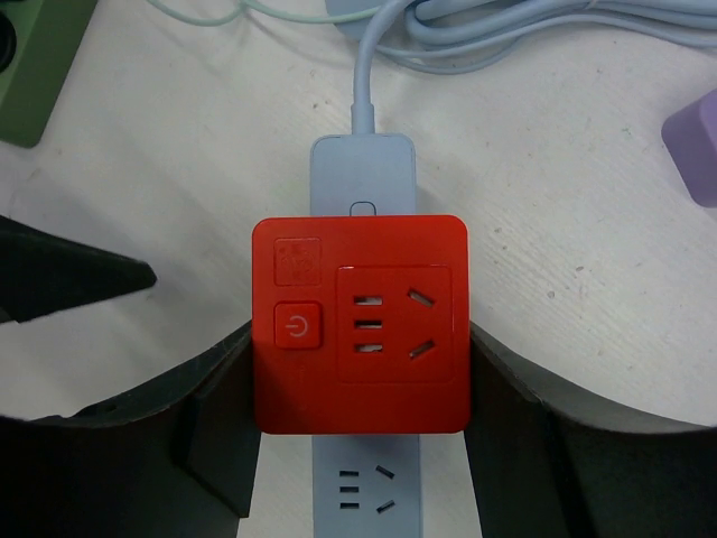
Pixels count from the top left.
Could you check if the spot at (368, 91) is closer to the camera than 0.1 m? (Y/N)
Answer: N
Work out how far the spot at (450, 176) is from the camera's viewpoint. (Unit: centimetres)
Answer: Estimated at 22.8 cm.
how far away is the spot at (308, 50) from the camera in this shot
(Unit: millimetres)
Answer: Roughly 240 mm.
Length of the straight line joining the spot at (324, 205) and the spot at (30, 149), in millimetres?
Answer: It's about 219 mm.
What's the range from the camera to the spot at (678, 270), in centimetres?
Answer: It's roughly 21.0 cm from the lens.
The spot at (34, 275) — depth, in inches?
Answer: Somewhere near 6.6 in.
